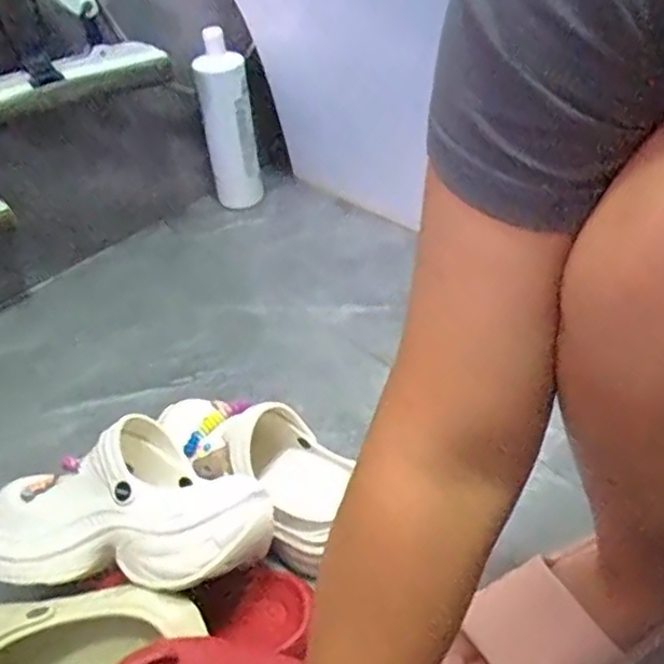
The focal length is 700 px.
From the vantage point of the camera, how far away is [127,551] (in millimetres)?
534

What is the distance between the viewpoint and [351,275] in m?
1.001

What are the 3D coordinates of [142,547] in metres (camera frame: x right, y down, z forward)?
(-0.144, 0.163, 0.533)

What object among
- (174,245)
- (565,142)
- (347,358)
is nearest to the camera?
(565,142)

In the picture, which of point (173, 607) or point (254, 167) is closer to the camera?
point (173, 607)

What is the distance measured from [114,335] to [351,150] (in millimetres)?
480

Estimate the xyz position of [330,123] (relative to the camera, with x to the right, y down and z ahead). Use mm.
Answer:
(-3, -336, 1129)

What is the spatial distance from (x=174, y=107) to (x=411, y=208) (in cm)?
39.6

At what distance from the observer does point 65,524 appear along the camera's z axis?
0.569 meters

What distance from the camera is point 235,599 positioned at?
1.919 ft

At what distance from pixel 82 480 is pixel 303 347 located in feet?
1.245

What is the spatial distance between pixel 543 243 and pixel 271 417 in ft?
1.259

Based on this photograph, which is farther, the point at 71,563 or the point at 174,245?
the point at 174,245

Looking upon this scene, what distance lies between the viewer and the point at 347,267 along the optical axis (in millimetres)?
1016

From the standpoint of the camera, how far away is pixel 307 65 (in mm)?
1073

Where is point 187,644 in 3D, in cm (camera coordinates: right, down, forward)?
(-10.0, 21.5, 48.4)

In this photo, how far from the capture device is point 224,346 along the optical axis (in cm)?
92.2

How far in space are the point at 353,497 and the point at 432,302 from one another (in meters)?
0.107

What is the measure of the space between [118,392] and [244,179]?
17.44 inches

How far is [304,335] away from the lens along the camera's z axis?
92.6 centimetres

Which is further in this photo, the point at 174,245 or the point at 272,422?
the point at 174,245

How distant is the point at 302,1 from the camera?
3.357 feet

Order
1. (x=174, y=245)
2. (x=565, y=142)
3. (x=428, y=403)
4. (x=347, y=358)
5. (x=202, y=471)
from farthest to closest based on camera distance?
(x=174, y=245)
(x=347, y=358)
(x=202, y=471)
(x=428, y=403)
(x=565, y=142)
